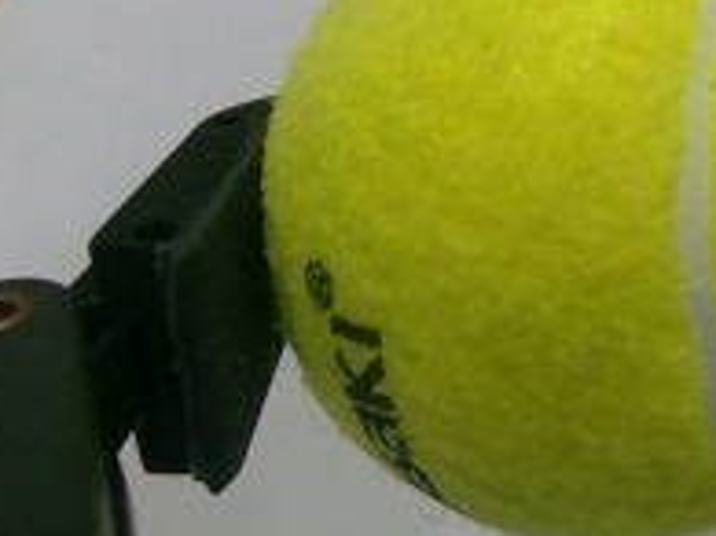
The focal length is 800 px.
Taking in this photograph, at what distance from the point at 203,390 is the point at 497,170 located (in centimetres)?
4.2

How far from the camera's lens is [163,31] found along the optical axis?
1.020 ft

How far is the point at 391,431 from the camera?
0.202ft

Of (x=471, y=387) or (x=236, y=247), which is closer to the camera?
(x=471, y=387)

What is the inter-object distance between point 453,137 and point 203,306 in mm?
36

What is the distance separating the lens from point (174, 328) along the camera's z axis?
0.253ft

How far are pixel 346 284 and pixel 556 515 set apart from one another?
24mm

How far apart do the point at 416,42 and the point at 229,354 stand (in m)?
0.04

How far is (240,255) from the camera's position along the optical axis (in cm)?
8.6

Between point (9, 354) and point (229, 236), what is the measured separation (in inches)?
0.84

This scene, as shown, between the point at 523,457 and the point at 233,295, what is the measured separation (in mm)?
38

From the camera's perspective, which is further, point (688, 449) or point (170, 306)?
point (170, 306)

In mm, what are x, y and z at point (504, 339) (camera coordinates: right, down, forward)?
(10, 5, 52)

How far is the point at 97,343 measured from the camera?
3.14 inches

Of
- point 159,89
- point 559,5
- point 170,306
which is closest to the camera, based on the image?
point 559,5

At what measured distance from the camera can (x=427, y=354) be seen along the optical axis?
0.180 feet

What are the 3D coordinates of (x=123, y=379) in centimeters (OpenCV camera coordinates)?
(-2.1, 1.0, 8.0)

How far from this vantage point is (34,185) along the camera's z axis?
28.1 cm

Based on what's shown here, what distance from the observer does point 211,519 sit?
0.22 m

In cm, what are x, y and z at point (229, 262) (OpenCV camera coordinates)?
(-1.2, -0.1, 8.3)

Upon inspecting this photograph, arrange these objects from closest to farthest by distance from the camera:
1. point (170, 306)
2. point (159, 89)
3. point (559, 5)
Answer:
point (559, 5), point (170, 306), point (159, 89)

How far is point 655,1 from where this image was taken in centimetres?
4.9

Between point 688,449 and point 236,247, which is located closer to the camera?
point 688,449
